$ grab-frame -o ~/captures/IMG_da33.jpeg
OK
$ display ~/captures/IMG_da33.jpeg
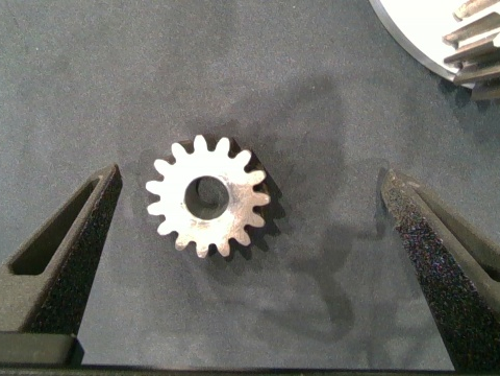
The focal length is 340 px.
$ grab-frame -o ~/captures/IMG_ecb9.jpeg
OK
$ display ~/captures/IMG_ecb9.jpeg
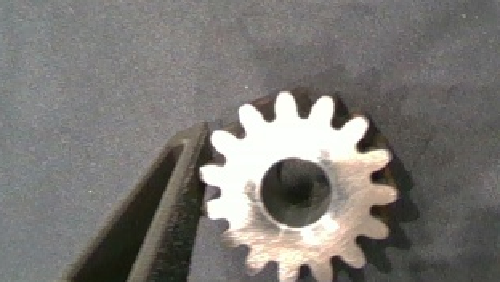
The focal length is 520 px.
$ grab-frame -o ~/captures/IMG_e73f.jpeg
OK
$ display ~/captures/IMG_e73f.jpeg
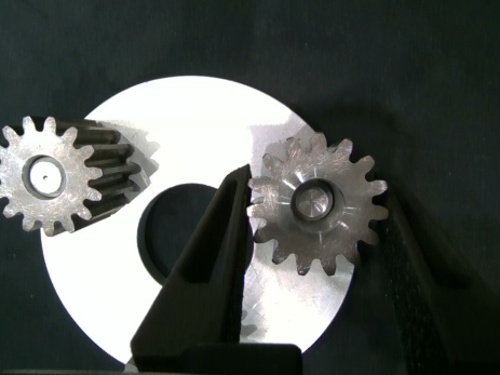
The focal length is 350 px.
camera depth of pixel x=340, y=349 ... 0.156 metres
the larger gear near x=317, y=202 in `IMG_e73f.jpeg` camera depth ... 0.106 metres
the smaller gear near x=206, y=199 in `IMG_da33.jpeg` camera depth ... 0.133 metres
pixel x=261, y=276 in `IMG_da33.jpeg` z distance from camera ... 0.144 metres
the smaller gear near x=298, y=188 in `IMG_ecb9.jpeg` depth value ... 0.128 metres
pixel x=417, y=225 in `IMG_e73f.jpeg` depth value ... 0.090 metres
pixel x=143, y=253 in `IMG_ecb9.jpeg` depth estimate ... 0.085 metres
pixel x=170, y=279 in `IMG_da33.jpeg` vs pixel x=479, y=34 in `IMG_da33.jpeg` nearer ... pixel x=479, y=34 in `IMG_da33.jpeg`
